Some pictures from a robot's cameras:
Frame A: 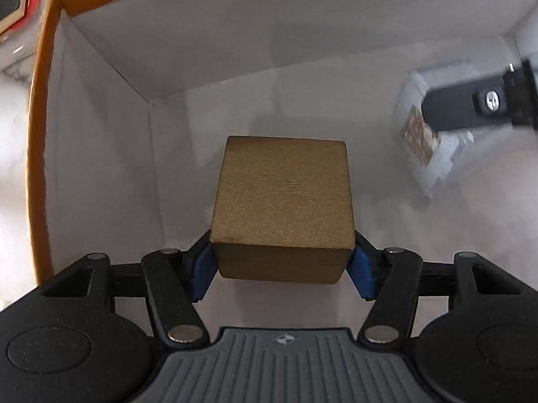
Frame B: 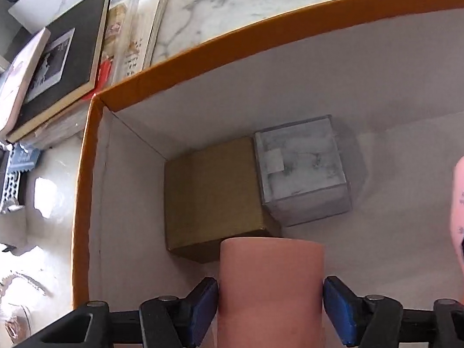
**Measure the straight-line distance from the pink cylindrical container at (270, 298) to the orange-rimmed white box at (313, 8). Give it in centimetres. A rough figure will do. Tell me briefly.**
~12cm

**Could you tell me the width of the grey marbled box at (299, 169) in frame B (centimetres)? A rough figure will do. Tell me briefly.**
Best guess: 4cm.

